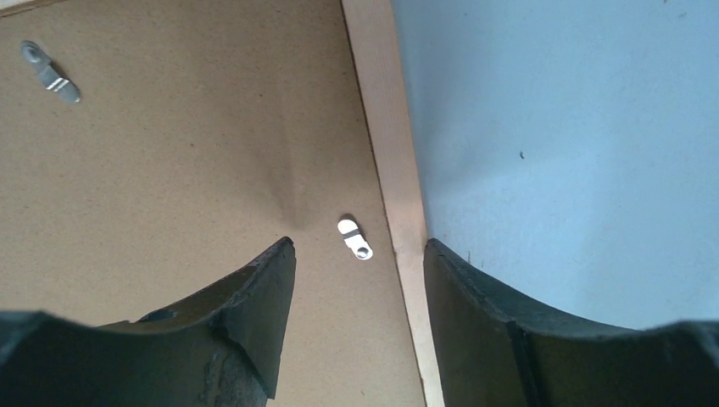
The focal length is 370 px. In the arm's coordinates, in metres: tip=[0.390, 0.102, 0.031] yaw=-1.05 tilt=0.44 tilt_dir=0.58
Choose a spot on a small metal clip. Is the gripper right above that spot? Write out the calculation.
Small metal clip: pixel (355, 242)
Spot straight below the gripper: (359, 227)
Error right in the image ≈ -0.002 m
Error up in the image ≈ -0.008 m
Image right, in the arm's axes = (cos(yaw), sin(yaw)) = (cos(-1.05), sin(-1.05)) = (0.498, -0.867)
Image up, in the arm's axes = (-sin(yaw), cos(yaw)) = (0.867, 0.498)
Move = error right × image right + error up × image up = -0.002 × (0.498, -0.867) + (-0.008) × (0.867, 0.498) = (-0.008, -0.002) m
Target = tip + move = (0.390, 0.102) + (-0.008, -0.002) = (0.382, 0.100) m
Distance to move = √((-0.008)² + (-0.002)²) = 0.008 m
Lined up (within 0.02 m)? 0.008 < 0.02, so yes
